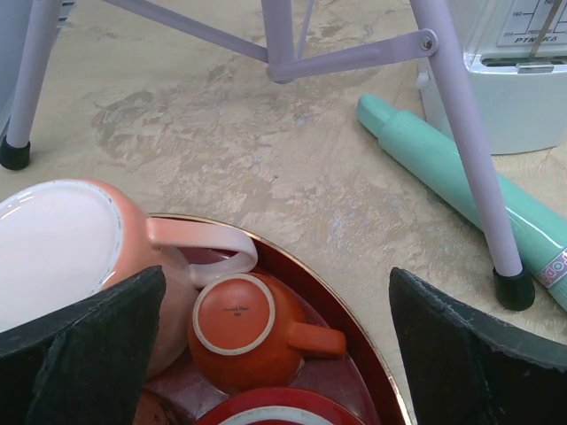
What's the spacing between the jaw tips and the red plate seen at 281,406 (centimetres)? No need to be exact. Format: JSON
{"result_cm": 5}
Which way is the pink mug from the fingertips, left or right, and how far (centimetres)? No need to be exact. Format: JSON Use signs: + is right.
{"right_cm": -9}
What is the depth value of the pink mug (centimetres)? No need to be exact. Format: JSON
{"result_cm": 15}
